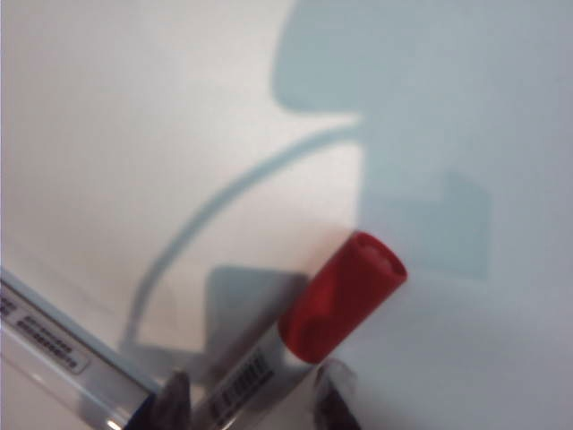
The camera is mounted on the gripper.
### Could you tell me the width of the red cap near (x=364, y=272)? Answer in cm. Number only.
1.4

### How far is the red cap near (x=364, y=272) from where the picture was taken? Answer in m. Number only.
0.089

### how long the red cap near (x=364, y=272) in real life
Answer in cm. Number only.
3.3

